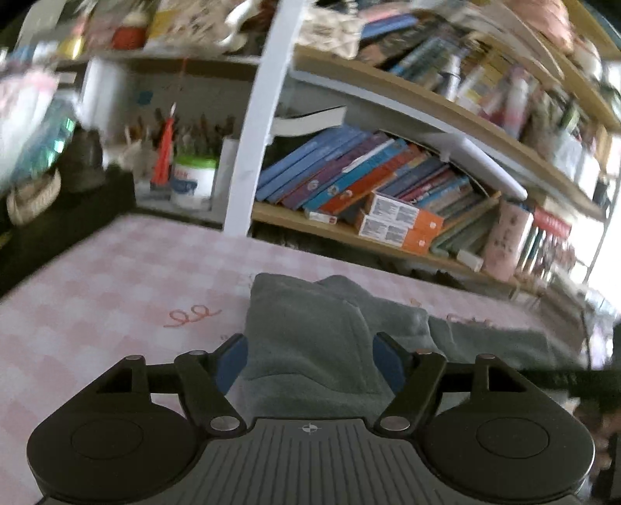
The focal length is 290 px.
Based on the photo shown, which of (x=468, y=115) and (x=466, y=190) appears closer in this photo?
(x=468, y=115)

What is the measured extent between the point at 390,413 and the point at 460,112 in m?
0.52

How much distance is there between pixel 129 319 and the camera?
8.63 inches

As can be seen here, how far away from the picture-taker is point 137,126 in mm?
541

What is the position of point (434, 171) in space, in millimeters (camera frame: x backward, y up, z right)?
(-517, 192, 244)

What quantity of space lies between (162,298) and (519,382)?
0.954ft

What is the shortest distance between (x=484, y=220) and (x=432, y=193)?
0.16m

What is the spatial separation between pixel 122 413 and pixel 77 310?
223 mm

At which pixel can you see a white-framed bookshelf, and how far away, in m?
(256,128), 0.395 m

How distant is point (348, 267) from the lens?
0.47 metres

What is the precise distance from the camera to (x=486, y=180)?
0.49 metres

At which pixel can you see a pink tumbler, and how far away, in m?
[509, 241], 0.504 m

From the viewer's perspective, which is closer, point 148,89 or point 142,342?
point 142,342

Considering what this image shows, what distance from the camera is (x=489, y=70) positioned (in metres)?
0.42

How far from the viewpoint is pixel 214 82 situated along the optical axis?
1.966 feet

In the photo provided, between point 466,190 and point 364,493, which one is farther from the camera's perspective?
point 466,190

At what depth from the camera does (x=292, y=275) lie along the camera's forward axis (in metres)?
0.39

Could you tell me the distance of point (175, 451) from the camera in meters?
0.05

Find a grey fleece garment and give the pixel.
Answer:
(322, 330)

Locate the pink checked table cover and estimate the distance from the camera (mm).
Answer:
[117, 295], 241 mm

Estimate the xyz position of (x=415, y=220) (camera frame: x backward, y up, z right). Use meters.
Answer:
(-0.498, 0.087, 0.189)
